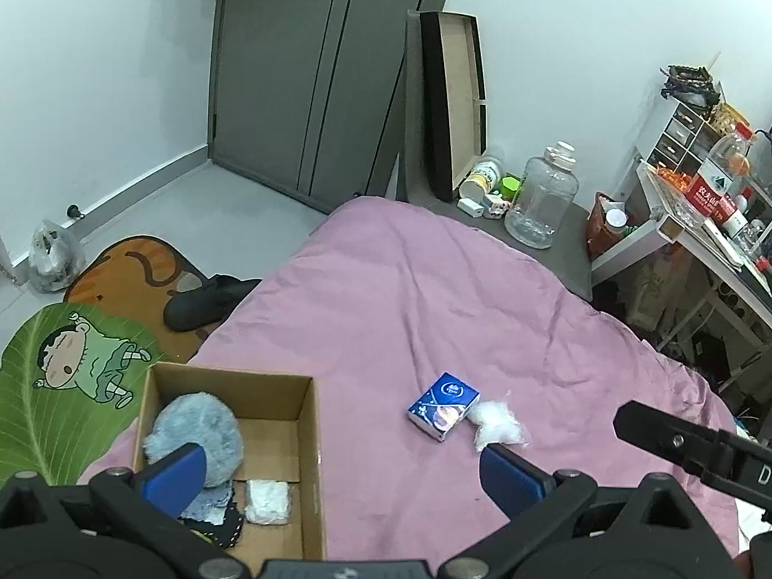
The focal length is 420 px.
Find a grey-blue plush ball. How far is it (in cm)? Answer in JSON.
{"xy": [193, 430], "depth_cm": 31.5}
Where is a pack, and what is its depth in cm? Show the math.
Pixel: (444, 404)
Edge pixels: (427, 388), (460, 422)
Apparent span = sqrt((460 - 427)**2 + (422 - 388)**2) = 47 px
Real span ~ 5.4 cm
Depth = focal length * real span / apparent span = 420 * 5.4 / 47 = 48.3 cm
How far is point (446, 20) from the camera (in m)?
0.658
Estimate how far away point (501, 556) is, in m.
0.062
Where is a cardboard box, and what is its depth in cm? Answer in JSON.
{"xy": [311, 450], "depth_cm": 34.9}
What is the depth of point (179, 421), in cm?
31.8
